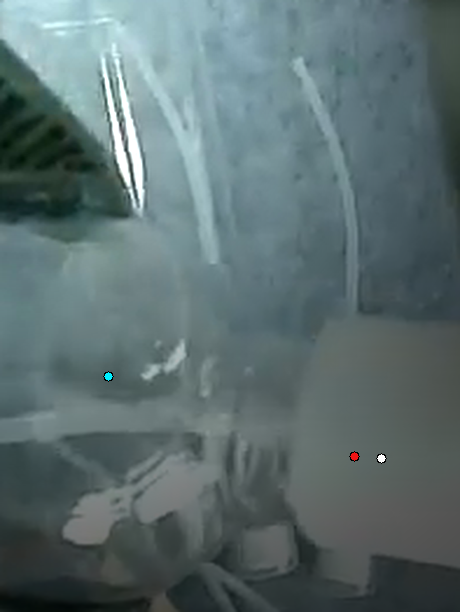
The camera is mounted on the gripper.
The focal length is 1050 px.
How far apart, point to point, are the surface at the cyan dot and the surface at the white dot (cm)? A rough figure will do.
The distance is about 3 cm.
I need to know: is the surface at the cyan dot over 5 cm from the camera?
yep
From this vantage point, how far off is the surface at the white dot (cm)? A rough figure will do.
Estimated at 9 cm.
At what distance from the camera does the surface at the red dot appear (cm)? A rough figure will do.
The camera is 9 cm from the surface at the red dot.
